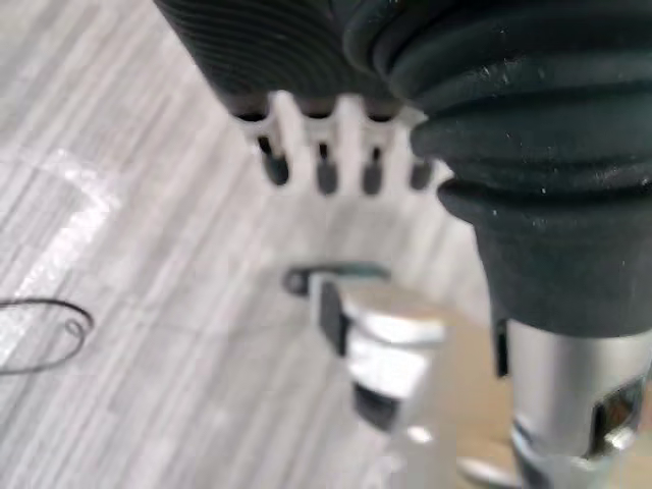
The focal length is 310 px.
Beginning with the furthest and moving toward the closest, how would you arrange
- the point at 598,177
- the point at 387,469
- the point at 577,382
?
1. the point at 387,469
2. the point at 577,382
3. the point at 598,177

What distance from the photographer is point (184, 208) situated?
1.719ft

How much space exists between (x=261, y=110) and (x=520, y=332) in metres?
0.121

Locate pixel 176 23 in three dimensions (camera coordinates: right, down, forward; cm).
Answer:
(-4.3, -6.3, 8.3)

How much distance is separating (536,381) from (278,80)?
122 mm

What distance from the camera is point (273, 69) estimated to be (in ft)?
0.307

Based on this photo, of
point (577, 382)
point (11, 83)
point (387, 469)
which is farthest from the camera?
point (11, 83)

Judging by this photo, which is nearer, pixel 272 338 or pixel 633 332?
pixel 633 332

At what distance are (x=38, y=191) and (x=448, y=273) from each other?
715 mm

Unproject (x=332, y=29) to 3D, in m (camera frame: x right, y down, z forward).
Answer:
(-0.001, -0.056, 0.077)

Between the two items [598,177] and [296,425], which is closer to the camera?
[598,177]

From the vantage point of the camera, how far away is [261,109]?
124 millimetres

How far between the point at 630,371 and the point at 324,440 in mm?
489

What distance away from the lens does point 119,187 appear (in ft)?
1.723

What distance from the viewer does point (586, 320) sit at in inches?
2.85

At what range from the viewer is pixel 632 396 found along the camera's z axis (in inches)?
4.09

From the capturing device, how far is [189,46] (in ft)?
0.294

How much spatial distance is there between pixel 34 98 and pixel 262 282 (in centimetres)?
53.7

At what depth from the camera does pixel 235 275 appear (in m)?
0.511

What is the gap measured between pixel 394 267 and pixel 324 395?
238mm

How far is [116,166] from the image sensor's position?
1.740ft

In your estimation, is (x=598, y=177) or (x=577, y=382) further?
(x=577, y=382)

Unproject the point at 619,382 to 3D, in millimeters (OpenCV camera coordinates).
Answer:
(76, 35, 83)
